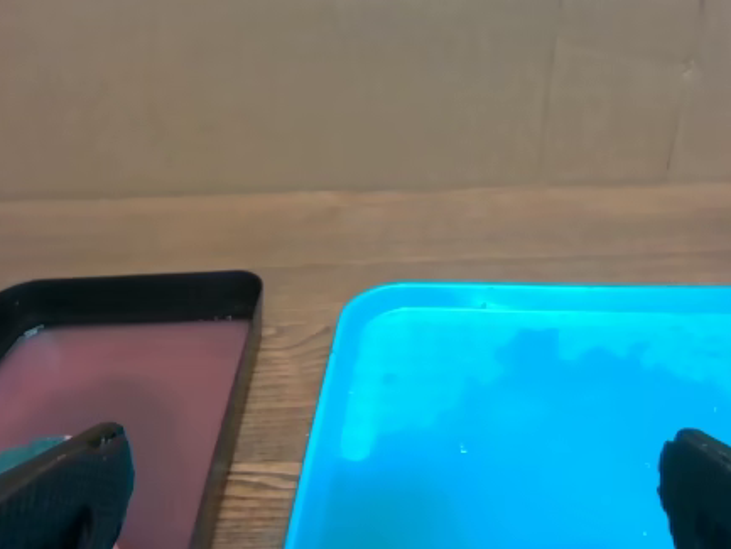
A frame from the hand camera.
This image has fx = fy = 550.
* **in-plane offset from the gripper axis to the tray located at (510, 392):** right: 0.07 m; down: 0.15 m
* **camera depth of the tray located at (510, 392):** 0.33 m
